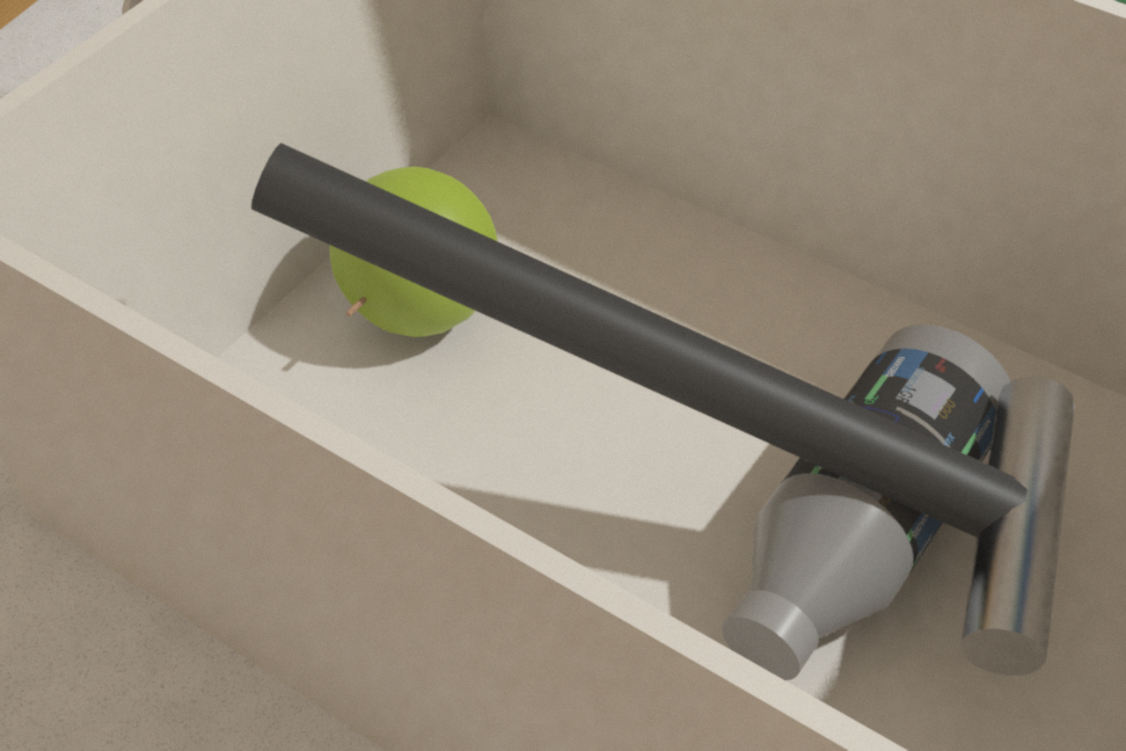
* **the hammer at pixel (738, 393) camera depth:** 0.507 meters
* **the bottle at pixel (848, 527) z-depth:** 0.515 meters
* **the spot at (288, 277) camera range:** 0.660 meters
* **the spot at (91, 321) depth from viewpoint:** 0.433 meters
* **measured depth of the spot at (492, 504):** 0.590 meters
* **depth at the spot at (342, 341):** 0.647 meters
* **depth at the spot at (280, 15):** 0.580 meters
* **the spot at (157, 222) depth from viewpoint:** 0.572 meters
